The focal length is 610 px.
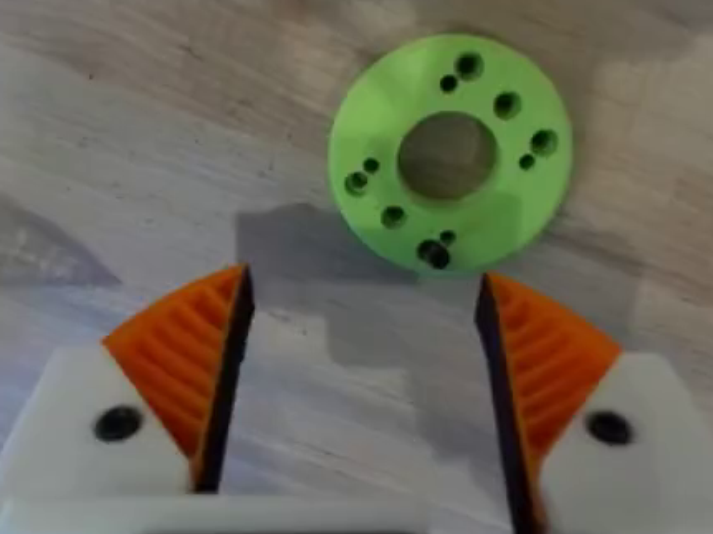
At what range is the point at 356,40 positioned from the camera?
23.0 centimetres

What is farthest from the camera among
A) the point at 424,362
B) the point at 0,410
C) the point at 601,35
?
the point at 0,410

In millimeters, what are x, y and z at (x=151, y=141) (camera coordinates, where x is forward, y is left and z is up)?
(251, 85, 52)

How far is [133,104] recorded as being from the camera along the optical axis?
0.247 metres

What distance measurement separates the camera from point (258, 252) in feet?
0.865

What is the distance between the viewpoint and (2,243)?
0.900 feet

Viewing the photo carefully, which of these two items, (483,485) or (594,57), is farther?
(483,485)

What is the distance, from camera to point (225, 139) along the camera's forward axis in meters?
0.248

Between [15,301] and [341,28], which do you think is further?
[15,301]

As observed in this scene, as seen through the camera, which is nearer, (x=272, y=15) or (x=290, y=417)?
(x=272, y=15)

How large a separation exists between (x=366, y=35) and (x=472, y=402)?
0.166 metres

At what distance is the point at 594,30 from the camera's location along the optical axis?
221 mm

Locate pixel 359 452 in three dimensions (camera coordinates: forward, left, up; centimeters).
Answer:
(29.6, -0.2, -9.1)

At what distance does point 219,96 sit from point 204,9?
3.3 cm

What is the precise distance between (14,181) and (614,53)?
0.823 ft

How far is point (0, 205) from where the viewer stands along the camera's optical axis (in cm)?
26.8

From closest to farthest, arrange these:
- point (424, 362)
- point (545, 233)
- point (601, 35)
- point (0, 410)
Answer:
point (601, 35) → point (545, 233) → point (424, 362) → point (0, 410)

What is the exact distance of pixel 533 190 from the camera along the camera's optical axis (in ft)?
0.732

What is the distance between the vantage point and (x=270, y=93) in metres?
0.240

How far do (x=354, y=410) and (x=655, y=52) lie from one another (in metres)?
0.195

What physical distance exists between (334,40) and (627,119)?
115 mm

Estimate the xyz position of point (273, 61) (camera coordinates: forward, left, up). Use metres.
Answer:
(0.236, 0.032, 0.080)

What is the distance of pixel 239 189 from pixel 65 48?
0.287 feet
